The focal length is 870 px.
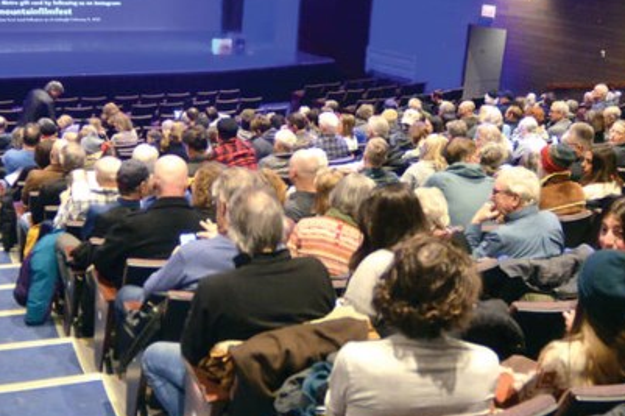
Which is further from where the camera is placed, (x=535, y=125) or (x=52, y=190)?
(x=535, y=125)

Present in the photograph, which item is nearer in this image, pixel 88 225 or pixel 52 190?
pixel 88 225

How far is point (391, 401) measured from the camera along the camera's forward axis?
7.11 ft

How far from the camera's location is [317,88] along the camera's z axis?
50.1 ft

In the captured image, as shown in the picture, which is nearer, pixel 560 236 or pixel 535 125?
pixel 560 236

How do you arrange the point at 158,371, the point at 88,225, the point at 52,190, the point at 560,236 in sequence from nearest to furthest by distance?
the point at 158,371
the point at 560,236
the point at 88,225
the point at 52,190

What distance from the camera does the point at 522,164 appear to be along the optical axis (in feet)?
22.0

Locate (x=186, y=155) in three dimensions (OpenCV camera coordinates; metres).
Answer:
(-1.03, -0.43, 7.01)

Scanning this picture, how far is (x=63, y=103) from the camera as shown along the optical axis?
42.8 feet

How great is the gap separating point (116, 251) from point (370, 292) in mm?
1567

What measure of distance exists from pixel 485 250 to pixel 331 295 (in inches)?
45.9

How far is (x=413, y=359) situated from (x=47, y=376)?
8.18ft

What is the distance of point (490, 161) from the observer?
5529mm

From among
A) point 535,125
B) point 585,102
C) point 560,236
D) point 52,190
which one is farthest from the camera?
point 585,102

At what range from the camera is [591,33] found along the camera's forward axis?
13974mm

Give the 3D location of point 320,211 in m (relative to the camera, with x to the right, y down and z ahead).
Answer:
(0.04, 0.01, 4.31)

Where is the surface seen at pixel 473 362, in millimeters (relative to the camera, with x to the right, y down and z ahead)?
(401, 386, 2210)

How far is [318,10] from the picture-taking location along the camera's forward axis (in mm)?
18621

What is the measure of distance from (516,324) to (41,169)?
4.44 metres

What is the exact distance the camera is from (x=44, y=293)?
191 inches

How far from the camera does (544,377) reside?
232 centimetres

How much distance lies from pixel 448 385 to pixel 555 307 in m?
0.94

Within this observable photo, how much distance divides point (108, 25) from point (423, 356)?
53.4ft
